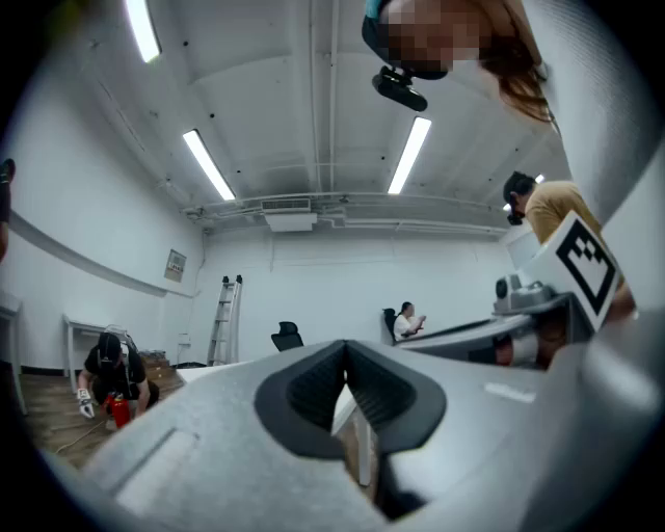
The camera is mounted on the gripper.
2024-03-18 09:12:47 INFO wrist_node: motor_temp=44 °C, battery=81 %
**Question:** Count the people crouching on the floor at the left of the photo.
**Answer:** There is one person crouching on the floor.

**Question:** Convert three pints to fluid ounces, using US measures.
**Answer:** 48 fluid ounces

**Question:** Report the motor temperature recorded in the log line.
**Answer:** The motor temperature recorded is 44 °C.

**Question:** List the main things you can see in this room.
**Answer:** In view are several people, a stepladder, black office chairs, tables, ceiling lights, a framed picture and a black-and-white square marker.

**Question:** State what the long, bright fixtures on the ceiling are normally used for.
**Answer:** Lighting the room

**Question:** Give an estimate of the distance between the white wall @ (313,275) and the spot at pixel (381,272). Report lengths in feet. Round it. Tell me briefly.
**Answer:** About 4 feet apart.

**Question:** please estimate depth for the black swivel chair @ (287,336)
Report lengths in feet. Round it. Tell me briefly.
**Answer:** Estimated at 5 feet.

